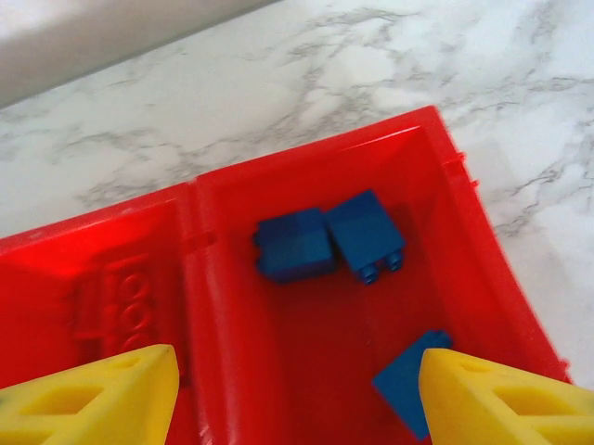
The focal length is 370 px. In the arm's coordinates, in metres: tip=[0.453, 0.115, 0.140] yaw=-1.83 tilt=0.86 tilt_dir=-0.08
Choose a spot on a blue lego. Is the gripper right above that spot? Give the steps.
Blue lego: at (369, 241)
Spot straight below the gripper: (346, 375)
Offset right in the image ≈ 0.020 m
Offset up in the image ≈ 0.066 m
Image right, in the arm's axes = (cos(yaw), sin(yaw)) = (cos(-1.83), sin(-1.83)) = (-0.256, -0.967)
Image up, in the arm's axes = (-sin(yaw), cos(yaw)) = (0.967, -0.256)
Move = offset right * image right + offset up * image up = 0.020 * (-0.256, -0.967) + 0.066 * (0.967, -0.256) = (0.059, -0.036) m
New position = tip + move = (0.453, 0.115) + (0.059, -0.036) = (0.512, 0.079) m
Distance to move = sqrt(0.059^2 + (-0.036)^2) = 0.069 m
Lined up (within 0.02 m)? 0.069 >= 0.02, so no
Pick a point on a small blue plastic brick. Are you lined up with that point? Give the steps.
Small blue plastic brick: at (396, 382)
Spot straight below the gripper: (346, 375)
Offset right in the image ≈ 0.027 m
Offset up in the image ≈ -0.003 m
Image right, in the arm's axes = (cos(yaw), sin(yaw)) = (cos(-1.83), sin(-1.83)) = (-0.256, -0.967)
Image up, in the arm's axes = (-sin(yaw), cos(yaw)) = (0.967, -0.256)
Move = offset right * image right + offset up * image up = 0.027 * (-0.256, -0.967) + (-0.003) * (0.967, -0.256) = (-0.010, -0.025) m
New position = tip + move = (0.453, 0.115) + (-0.010, -0.025) = (0.443, 0.090) m
Distance to move = sqrt((-0.010)^2 + (-0.025)^2) = 0.027 m
Lined up (within 0.02 m)? 0.027 >= 0.02, so no
